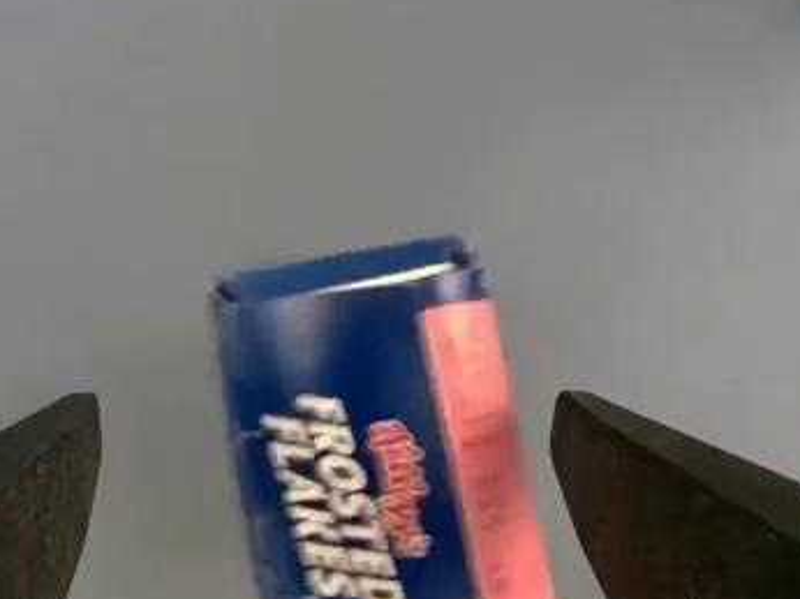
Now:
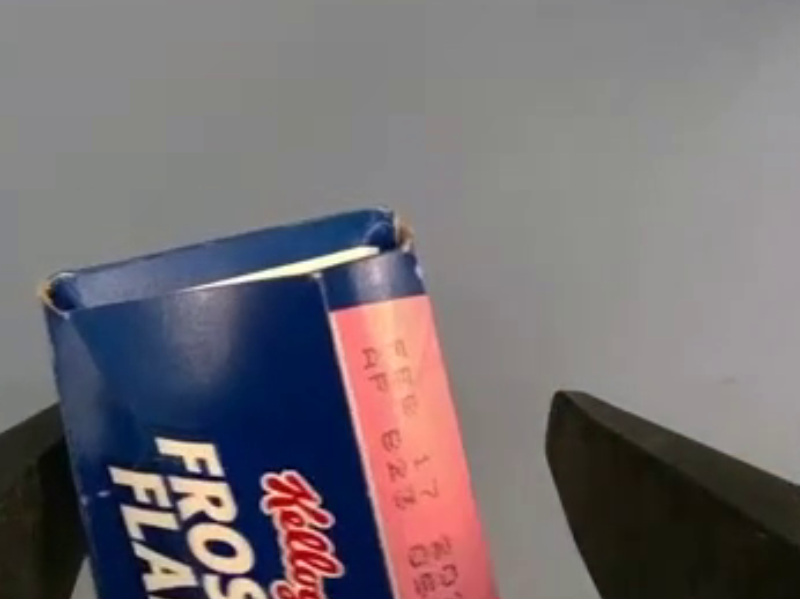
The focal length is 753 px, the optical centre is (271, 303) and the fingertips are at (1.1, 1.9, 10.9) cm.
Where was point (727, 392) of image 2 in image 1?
[727, 391]
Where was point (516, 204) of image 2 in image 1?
[552, 212]
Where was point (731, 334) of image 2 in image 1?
[735, 336]
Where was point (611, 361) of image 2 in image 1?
[627, 354]
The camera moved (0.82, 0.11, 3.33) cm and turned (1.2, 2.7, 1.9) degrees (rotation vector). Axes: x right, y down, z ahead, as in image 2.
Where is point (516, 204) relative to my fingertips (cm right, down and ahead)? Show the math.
In image 1: (552, 212)
Lens distortion: small
With the camera's turn undone = (552, 212) rotated by (-1.2, -2.7, -1.9) degrees = (509, 221)
Disparity in y = 221 - 204 = 17 px
Pixels from centre = 221 - 303 = -82 px
Depth = (focal length * move down - pixels from centre * move ahead) / disparity = (753 * 0.11 - (-82) * 3.33) / 17 = (82.83 - (-273.06)) / 17 = 355.89 / 17 = 20.9 cm
Right of the camera = (x - centre x) * depth / focal length = (516 - 271) * 20.9 / 753 = 6.8 cm
Down from the camera = (y - centre y) * depth / focal length = (204 - 303) * 20.9 / 753 = -2.7 cm
From the fingertips = (right, down, depth) - fingertips = (6.8, -2.7, 20.9) - (1.1, 1.9, 10.9) = (5.7, -4.6, 10.0) cm
If I closed now, would that point be between the fingertips? no
